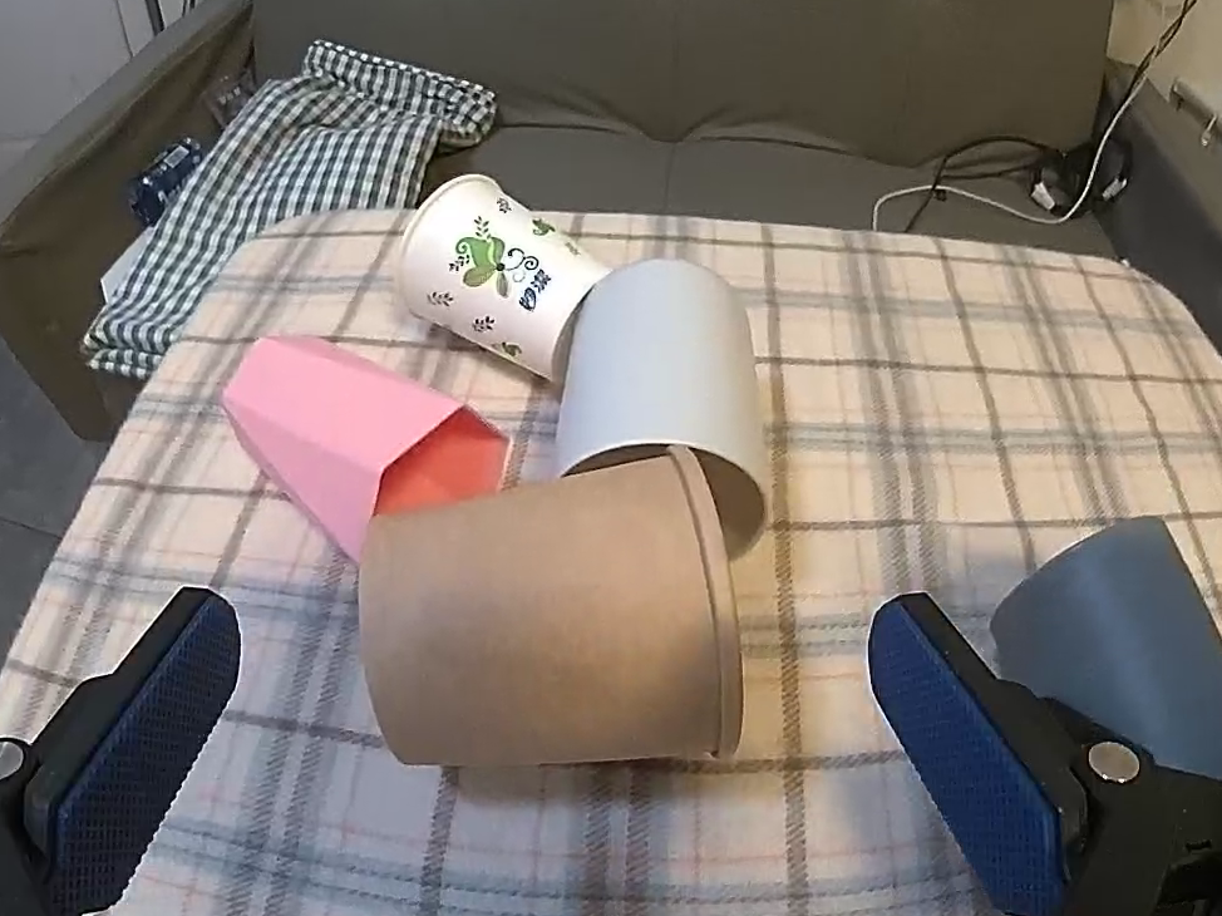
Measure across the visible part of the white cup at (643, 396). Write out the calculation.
True span ≈ 6.6 cm
Opposite edges: (562, 386), (762, 411)
Span in pixels = √((762 - 562)² + (411 - 386)²) = 202 px
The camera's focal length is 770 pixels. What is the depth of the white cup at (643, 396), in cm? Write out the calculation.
Depth = focal length × true span / span in pixels = 770 × 6.6 / 202 = 25.2 cm
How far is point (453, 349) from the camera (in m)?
0.350
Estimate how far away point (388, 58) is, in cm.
94.0
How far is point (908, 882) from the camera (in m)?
0.175
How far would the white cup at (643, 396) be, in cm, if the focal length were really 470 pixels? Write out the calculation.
Depth = focal length × true span / span in pixels = 470 × 6.6 / 202 = 15.4 cm
